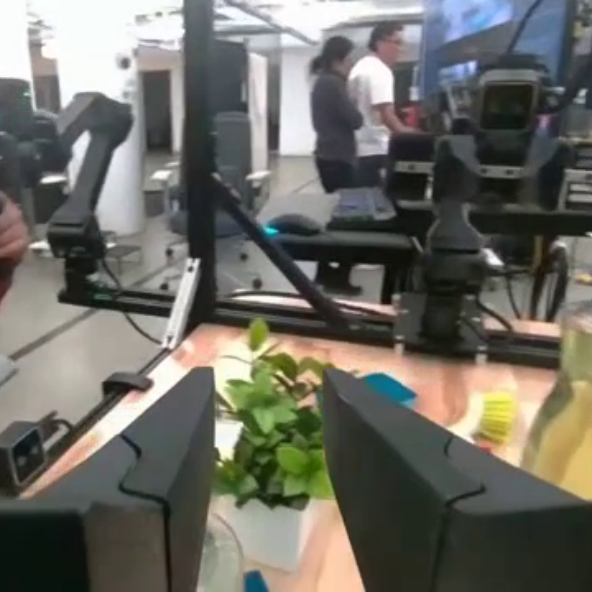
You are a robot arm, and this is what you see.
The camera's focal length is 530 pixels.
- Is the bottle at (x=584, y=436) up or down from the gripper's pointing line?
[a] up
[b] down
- b
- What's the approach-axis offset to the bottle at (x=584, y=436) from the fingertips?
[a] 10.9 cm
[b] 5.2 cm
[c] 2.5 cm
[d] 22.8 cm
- d
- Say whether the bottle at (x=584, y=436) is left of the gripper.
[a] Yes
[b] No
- b
